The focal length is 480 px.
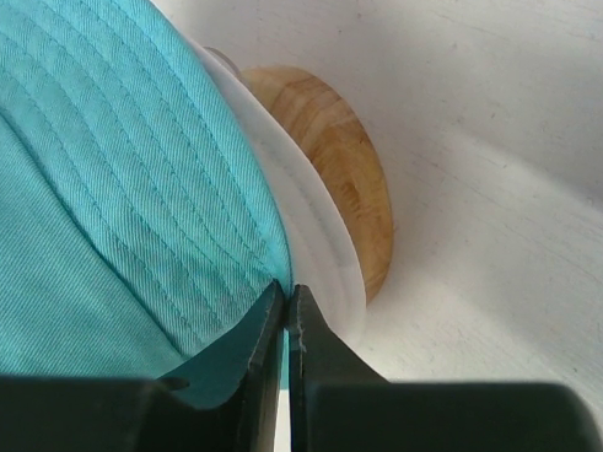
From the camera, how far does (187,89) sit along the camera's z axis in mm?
161

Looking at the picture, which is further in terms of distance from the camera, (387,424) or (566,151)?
(566,151)

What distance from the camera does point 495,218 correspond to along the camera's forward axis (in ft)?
0.628

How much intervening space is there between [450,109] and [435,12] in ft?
0.121

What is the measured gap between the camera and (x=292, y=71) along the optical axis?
25.0cm

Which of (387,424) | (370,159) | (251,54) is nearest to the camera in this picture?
(387,424)

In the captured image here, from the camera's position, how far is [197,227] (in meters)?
0.167

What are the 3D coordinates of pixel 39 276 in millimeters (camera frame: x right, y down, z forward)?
(-94, 18, 172)

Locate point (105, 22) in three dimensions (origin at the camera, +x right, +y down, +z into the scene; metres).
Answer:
(-0.068, -0.070, 0.168)

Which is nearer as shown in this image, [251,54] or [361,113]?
[361,113]

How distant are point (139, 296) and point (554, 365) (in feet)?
0.541

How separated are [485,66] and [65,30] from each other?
0.499 feet

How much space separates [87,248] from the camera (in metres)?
0.175

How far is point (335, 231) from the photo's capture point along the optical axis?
0.176m

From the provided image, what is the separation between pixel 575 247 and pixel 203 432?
16.5cm

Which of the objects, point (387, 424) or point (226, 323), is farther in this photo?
point (226, 323)

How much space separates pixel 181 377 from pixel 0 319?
0.126 meters

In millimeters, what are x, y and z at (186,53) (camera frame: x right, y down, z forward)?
(-38, -56, 158)

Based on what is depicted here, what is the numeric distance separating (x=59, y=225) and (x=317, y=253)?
0.094 m

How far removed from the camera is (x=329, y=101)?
0.233 metres

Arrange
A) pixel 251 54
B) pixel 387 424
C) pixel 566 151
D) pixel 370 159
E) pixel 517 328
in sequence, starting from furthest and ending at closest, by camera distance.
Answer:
pixel 251 54, pixel 370 159, pixel 517 328, pixel 566 151, pixel 387 424

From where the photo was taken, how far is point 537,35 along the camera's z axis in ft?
0.522

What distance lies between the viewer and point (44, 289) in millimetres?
171
